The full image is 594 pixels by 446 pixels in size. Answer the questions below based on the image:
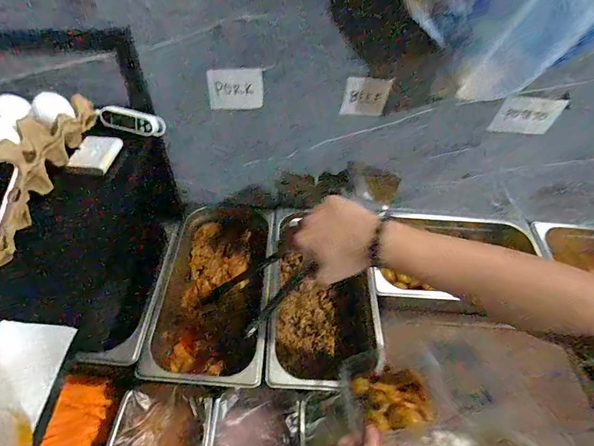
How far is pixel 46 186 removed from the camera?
0.38 meters

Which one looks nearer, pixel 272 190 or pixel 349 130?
pixel 349 130

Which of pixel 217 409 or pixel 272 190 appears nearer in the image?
pixel 217 409

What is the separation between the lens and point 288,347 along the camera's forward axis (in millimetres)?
619

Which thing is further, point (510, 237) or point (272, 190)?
point (510, 237)

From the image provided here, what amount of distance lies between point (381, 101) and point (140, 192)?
1.328 ft

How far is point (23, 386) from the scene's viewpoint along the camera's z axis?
0.851ft

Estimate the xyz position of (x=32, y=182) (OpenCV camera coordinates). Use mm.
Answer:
(-286, -44, 361)

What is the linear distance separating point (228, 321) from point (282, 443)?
0.20m

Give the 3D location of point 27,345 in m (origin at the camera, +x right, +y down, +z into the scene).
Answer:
(-0.226, 0.102, 0.279)

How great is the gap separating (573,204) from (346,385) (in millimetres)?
527

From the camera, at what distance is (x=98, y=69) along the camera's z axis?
47.2cm

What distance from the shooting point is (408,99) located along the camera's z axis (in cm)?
49.1

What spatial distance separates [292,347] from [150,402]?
243 mm

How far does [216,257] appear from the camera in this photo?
2.119ft

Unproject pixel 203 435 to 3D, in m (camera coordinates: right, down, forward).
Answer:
(-0.132, 0.298, 0.481)

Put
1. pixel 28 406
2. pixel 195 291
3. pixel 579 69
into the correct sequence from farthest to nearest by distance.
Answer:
pixel 195 291 → pixel 579 69 → pixel 28 406

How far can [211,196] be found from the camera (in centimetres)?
63.0

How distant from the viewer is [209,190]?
625 millimetres

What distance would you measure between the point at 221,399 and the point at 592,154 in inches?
25.29

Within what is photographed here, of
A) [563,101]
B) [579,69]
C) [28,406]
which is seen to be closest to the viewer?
[28,406]

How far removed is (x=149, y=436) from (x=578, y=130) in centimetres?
73.7

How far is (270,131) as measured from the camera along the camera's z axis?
0.57m
